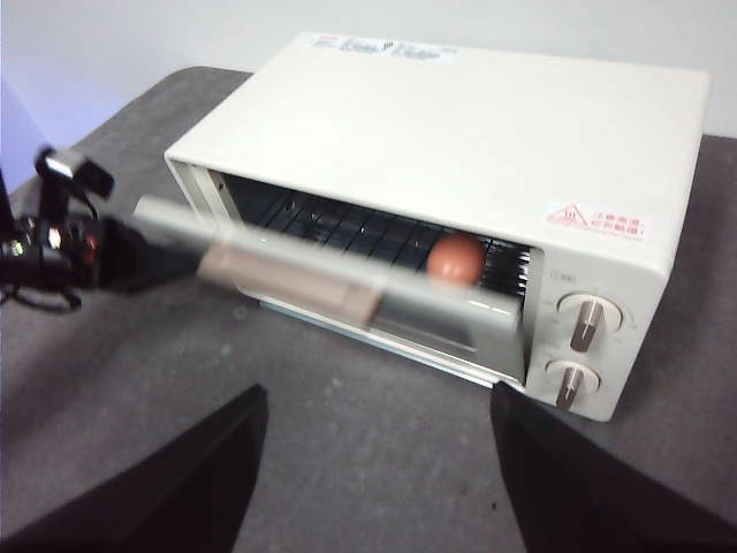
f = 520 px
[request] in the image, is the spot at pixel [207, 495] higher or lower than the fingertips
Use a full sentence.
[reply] In the image, the spot at pixel [207, 495] appears lower than the fingertips.
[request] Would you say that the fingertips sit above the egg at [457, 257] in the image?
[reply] No.
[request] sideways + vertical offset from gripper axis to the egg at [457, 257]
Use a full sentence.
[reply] Aligning the claw with the egg at [457, 257] in the tool frame takes 6.3 cm to the right and 6.4 cm down.
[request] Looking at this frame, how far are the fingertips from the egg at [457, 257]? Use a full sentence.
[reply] The Euclidean distance from the gripper fingertips to the egg at [457, 257] is 29.7 cm.
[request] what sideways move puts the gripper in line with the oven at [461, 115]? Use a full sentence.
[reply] For the fingers to line up with the oven at [461, 115], the hand should shift 6.0 cm to the right.
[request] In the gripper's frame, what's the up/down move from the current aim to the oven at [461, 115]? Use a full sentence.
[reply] Seen from the wrist camera, the oven at [461, 115] sits off the gripper axis vertically, at 4.3 cm up.
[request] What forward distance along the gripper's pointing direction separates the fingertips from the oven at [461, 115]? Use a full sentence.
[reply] Projected onto the approach axis, the distance from the fingertips to the oven at [461, 115] comes to 29.0 cm.
